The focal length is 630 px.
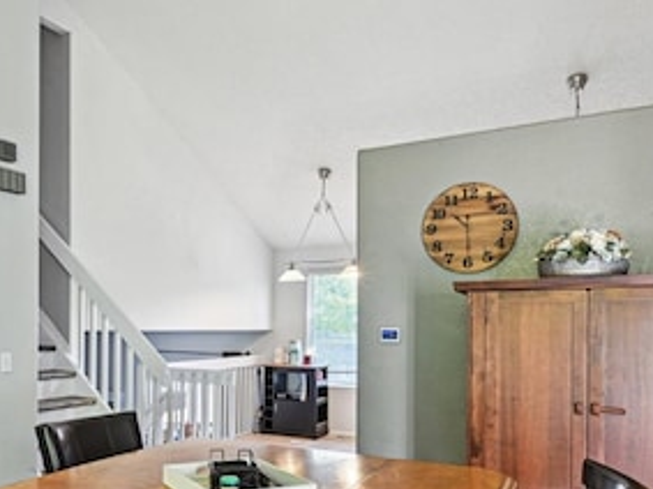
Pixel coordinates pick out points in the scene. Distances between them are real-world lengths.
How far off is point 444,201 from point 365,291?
686 millimetres

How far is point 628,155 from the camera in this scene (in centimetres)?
355

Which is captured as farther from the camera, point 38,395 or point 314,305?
point 314,305

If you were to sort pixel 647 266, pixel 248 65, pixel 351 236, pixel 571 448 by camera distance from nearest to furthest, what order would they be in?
pixel 571 448 < pixel 647 266 < pixel 248 65 < pixel 351 236

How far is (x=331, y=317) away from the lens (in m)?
8.74

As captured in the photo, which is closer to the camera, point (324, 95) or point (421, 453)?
point (421, 453)

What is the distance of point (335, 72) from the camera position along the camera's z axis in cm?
518

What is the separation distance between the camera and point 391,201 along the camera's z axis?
4001 millimetres

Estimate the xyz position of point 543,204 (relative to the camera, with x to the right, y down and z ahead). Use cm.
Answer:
(112, -18, 367)

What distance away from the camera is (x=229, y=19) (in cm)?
493

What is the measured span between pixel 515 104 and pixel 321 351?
4.55 m

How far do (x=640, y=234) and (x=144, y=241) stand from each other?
4052 millimetres

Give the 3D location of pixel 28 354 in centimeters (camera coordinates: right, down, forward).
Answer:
(-175, 64, 344)

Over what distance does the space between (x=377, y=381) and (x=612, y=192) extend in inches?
62.6

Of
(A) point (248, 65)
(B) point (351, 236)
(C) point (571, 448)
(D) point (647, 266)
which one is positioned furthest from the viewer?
(B) point (351, 236)

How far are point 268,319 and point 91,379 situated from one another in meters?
4.43

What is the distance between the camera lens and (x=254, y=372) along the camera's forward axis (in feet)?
24.3

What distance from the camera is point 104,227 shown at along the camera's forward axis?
5.35 m

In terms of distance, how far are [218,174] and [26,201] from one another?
3.51 meters

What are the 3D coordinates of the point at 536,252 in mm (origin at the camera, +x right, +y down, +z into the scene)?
(1093, 74, 3628)

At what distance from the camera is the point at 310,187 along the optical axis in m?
6.97

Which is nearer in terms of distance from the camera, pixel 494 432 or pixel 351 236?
pixel 494 432

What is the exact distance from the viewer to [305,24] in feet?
15.7
